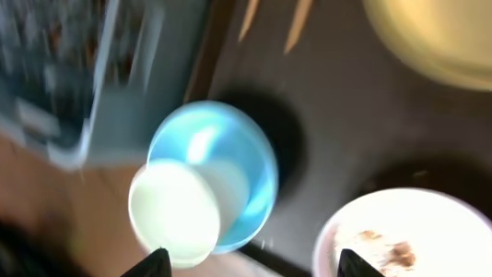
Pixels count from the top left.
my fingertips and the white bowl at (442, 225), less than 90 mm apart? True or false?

False.

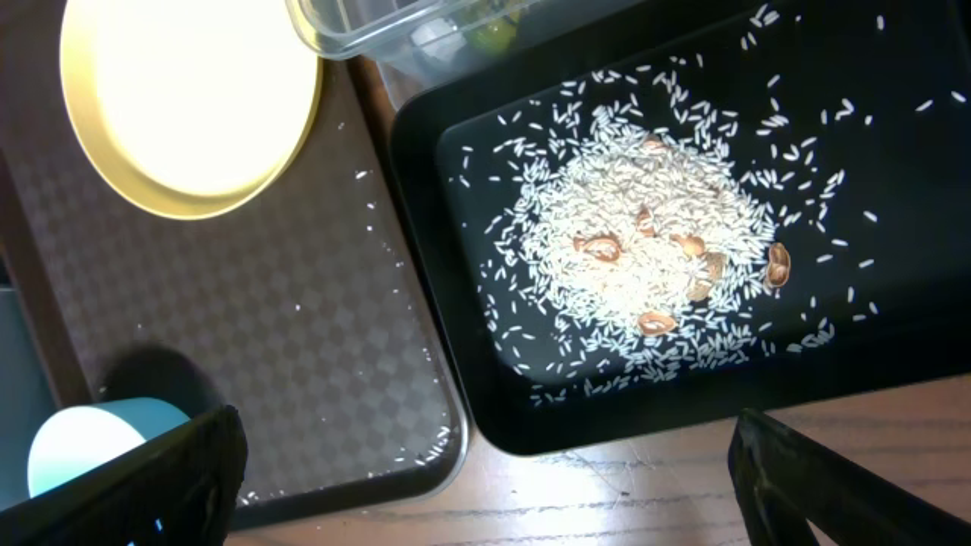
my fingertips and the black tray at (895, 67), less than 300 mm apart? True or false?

True.

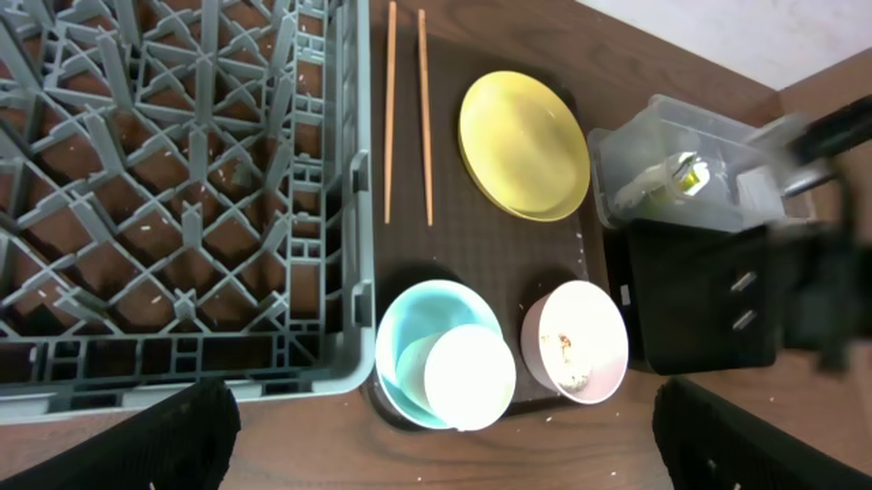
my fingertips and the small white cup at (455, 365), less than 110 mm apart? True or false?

False.

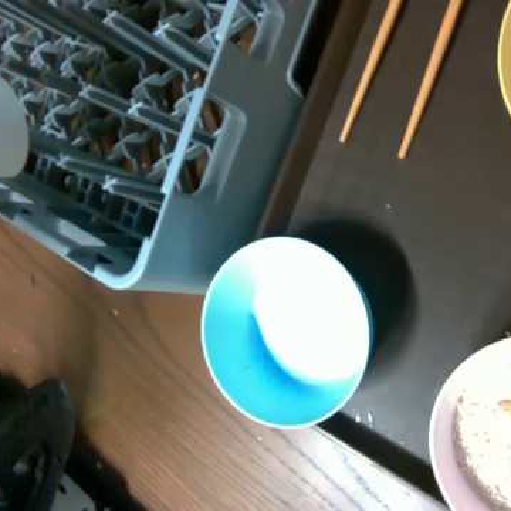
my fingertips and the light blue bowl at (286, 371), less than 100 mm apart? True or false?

False.

